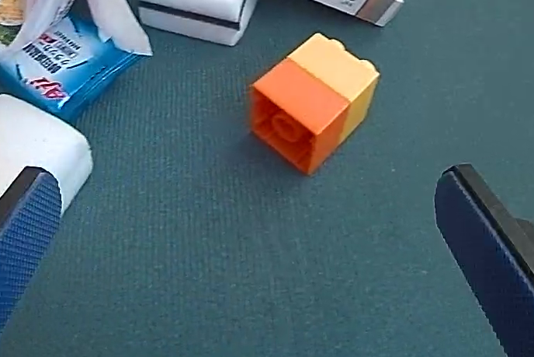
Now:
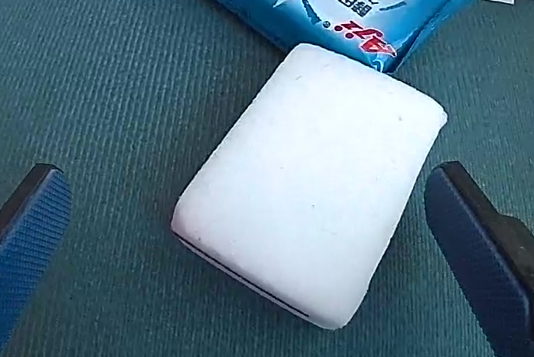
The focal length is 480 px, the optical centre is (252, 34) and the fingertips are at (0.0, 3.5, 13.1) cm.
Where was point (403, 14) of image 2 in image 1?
[83, 69]
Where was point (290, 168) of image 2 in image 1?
out of view
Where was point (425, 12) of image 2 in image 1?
[99, 66]
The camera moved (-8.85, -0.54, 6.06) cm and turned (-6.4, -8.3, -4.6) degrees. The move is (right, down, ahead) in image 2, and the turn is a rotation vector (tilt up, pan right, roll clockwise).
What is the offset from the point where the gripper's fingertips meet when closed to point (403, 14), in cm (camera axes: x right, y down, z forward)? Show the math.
Match in image 1: (83, 69)
Lens distortion: small
Corrected for the turn = (83, 69) rotated by (6.4, 8.3, 4.6) degrees = (158, 5)
Shift in x = 158 - 403 = -245 px
Pixels from centre = 158 - 252 = -94 px
Depth = (focal length × move right - pixels from centre × move ahead) / shift = (480 × (-8.85) - (-94) × 6.06) / (-245) = (-4248 - (-569.64)) / (-245) = -3678.36 / (-245) = 15.0 cm
Right of the camera ≈ 4.9 cm
Down from the camera ≈ -0.6 cm
Offset = (right, down, depth) - fingertips = (4.9, -0.6, 15.0) - (0.0, 3.5, 13.1) = (4.9, -4.1, 1.9) cm
Between the fingers? no
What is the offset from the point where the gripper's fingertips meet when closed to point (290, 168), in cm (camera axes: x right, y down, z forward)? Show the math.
Match in image 1: out of view, so can't triangulate
Estimated depth ≈ 10.3 cm
Right of the camera = (x - centre x) × depth / focal length = (290 - 252) × 10.3 / 480 = 0.8 cm
Down from the camera = (y - centre y) × depth / focal length = (168 - 34) × 10.3 / 480 = 2.9 cm
Offset = (right, down, depth) - fingertips = (0.8, 2.9, 10.3) - (0.0, 3.5, 13.1) = (0.8, -0.6, -2.8) cm
Between the fingers? maybe
